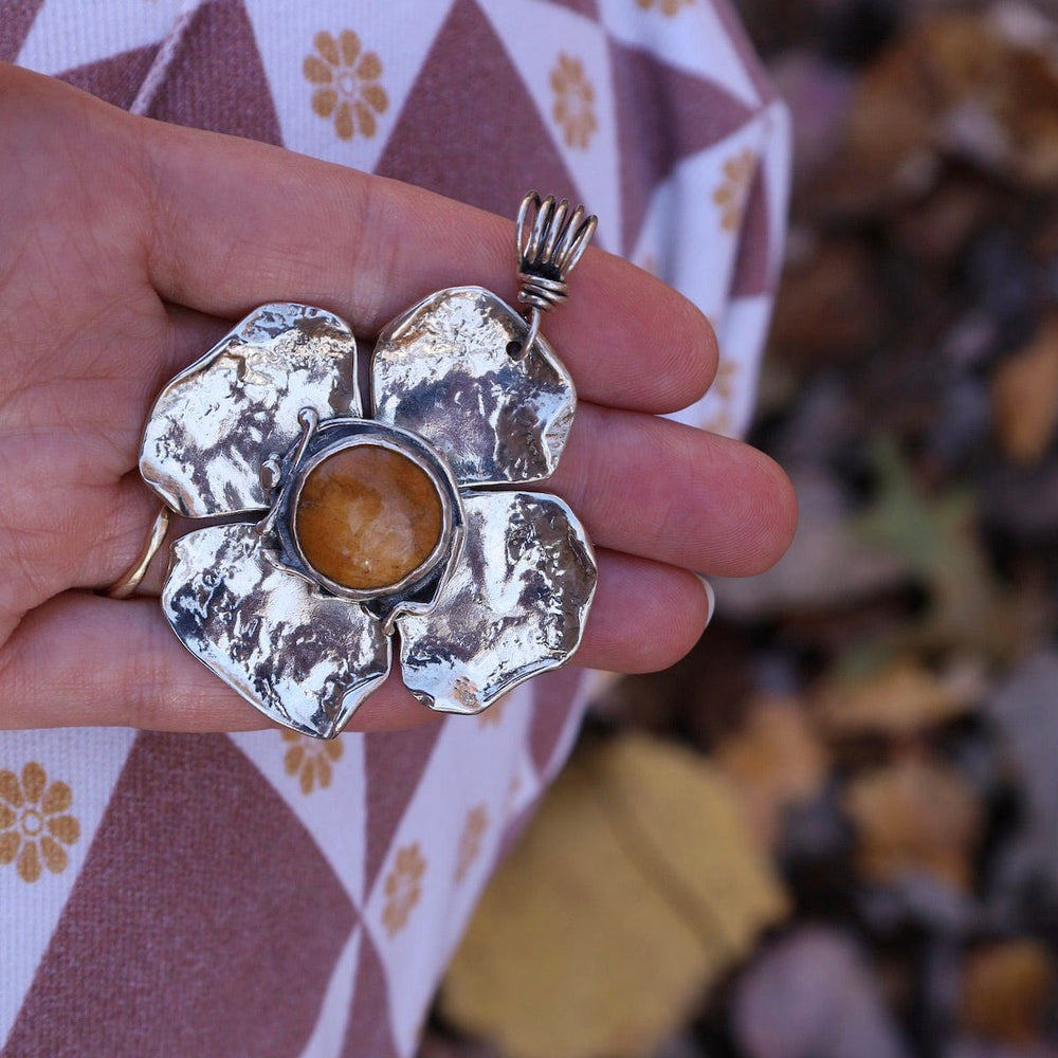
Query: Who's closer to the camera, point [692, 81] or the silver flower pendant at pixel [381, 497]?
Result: The silver flower pendant at pixel [381, 497]
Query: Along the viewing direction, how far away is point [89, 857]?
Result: 18.0 cm
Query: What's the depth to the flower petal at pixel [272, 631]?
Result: 18.2 cm
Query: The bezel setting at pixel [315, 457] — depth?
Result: 17.7 cm
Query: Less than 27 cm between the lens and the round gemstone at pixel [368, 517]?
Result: Yes
